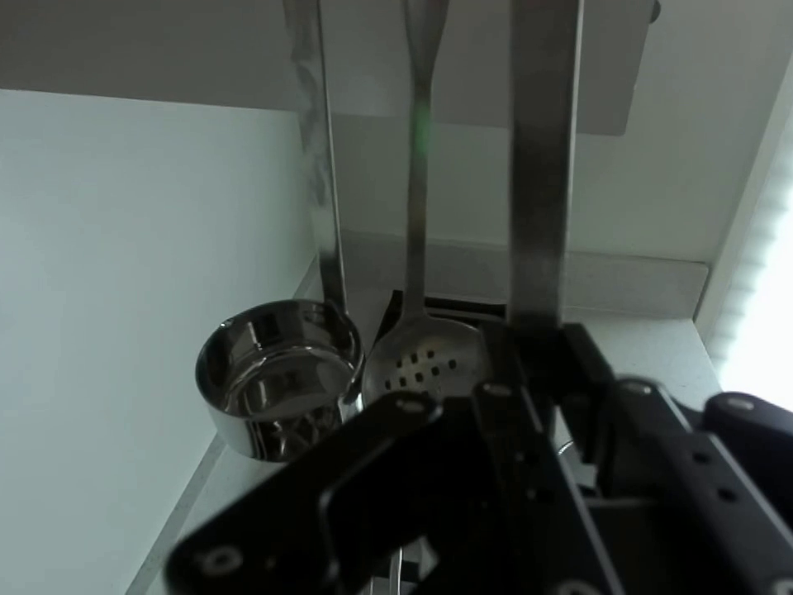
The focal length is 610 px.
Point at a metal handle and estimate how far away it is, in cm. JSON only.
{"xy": [537, 217], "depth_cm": 14.0}
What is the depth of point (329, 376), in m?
0.273
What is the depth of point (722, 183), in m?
0.948
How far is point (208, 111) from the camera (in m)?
0.571
